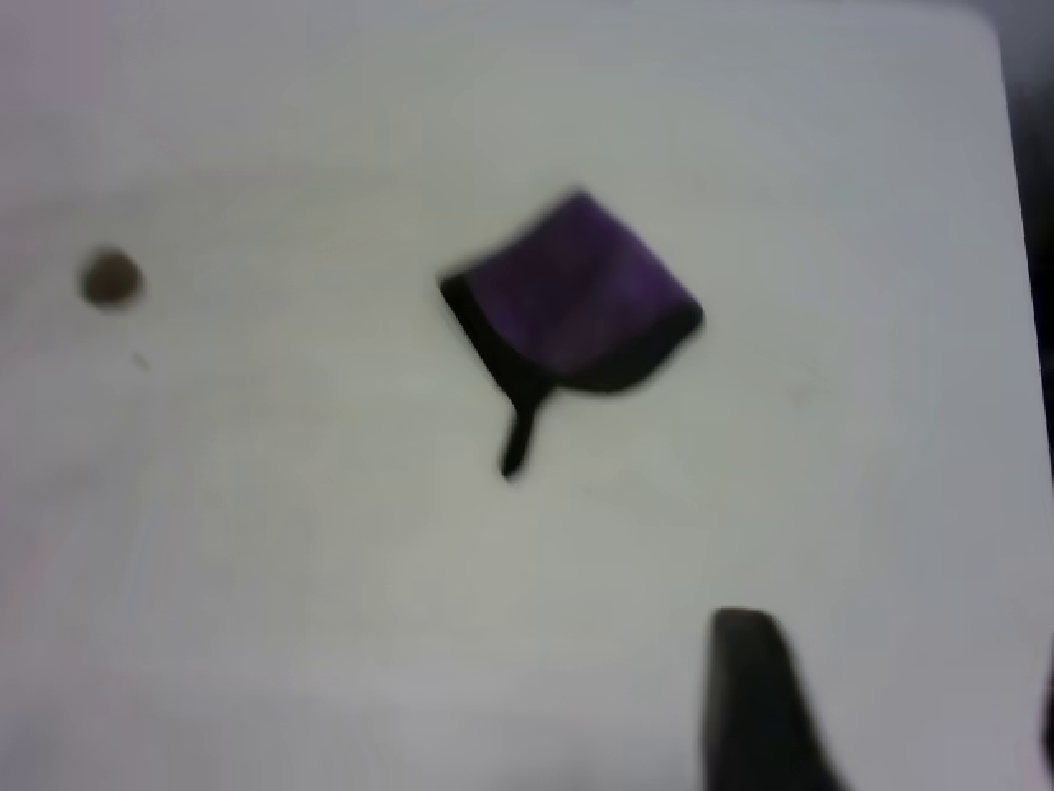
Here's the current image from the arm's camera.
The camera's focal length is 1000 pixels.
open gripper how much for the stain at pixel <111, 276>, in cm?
3.4 cm
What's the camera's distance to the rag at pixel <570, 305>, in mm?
574 mm
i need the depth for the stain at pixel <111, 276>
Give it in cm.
57.7 cm
